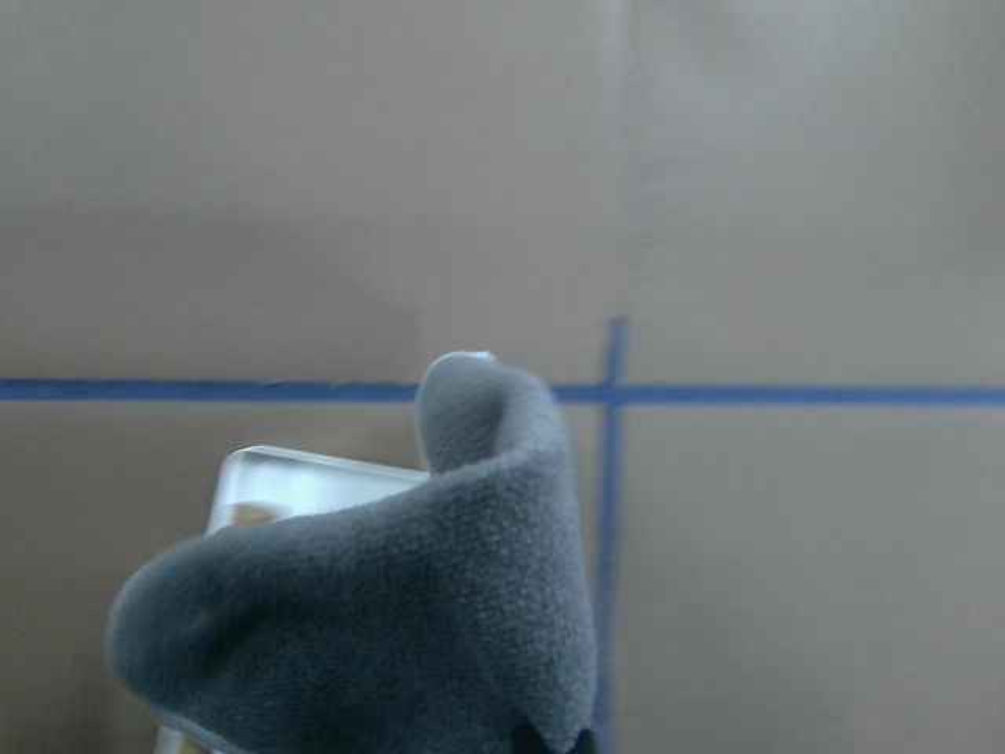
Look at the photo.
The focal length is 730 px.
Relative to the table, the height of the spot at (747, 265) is 0 millimeters.
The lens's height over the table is 378 millimeters.
